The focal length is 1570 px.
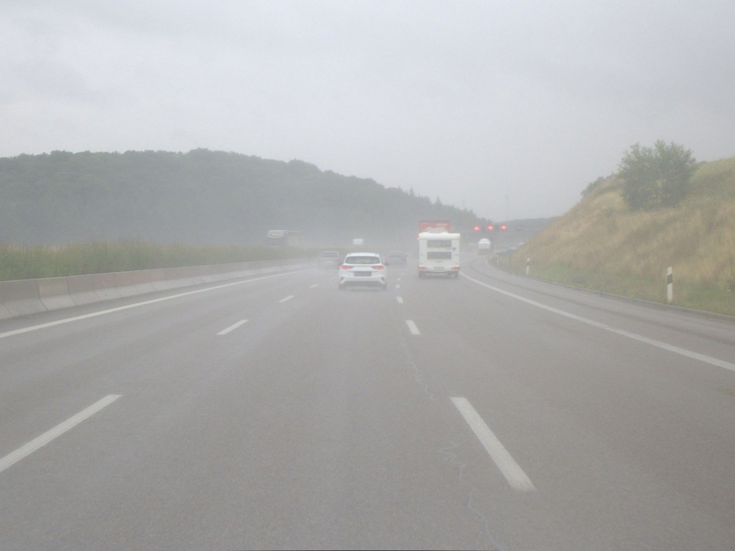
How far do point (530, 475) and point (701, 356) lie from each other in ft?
42.3

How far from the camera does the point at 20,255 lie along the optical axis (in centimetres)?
3709

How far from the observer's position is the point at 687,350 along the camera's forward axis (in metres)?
24.2

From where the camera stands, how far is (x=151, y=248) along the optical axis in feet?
184

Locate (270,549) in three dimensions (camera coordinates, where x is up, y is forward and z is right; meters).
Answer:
(-1.39, 8.03, -0.50)

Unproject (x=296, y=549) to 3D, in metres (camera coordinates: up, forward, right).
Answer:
(-1.37, 7.90, -0.36)

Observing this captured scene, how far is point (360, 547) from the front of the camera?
8.07 meters

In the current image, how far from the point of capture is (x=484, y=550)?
314 inches

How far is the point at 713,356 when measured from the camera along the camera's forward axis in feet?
75.2

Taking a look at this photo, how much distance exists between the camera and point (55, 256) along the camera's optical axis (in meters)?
40.0

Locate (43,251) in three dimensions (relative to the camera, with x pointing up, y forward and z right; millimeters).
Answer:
(602, 39220, -8076)

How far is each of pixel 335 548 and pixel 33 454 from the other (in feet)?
14.2

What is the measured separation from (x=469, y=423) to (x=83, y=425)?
3.35 meters

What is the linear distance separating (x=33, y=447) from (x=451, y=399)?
533cm

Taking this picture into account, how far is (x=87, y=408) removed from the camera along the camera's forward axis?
15.0 metres

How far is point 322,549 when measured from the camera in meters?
7.92
